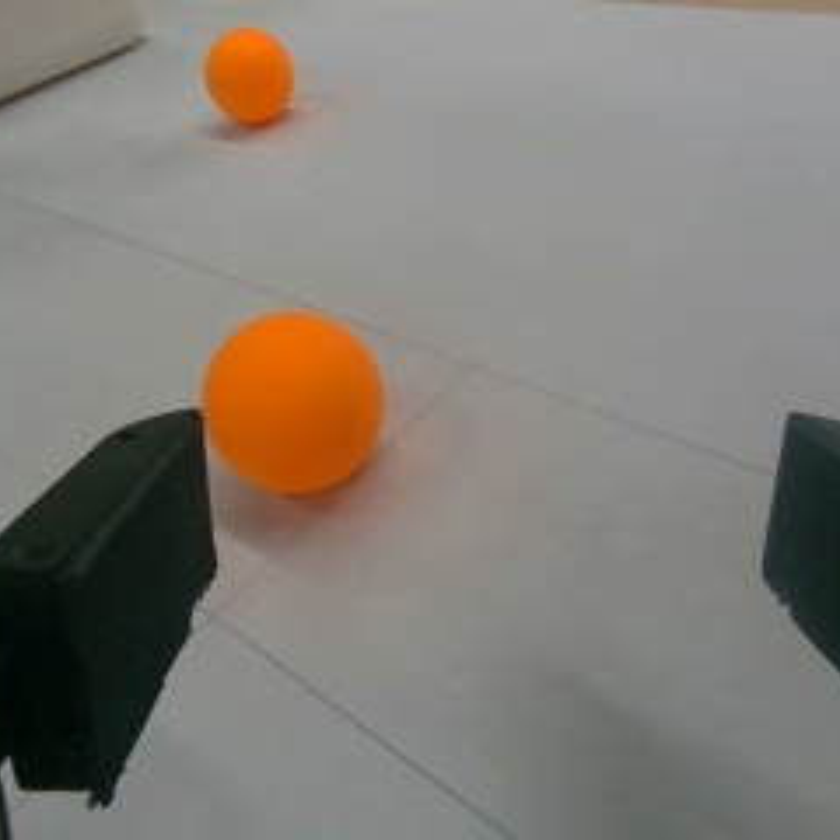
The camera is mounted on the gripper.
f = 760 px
need width of the orange ball located at (292, 383)
Use cm. roughly 3.7 centimetres
depth from camera for the orange ball located at (292, 383)
Use cm. roughly 15.4 centimetres
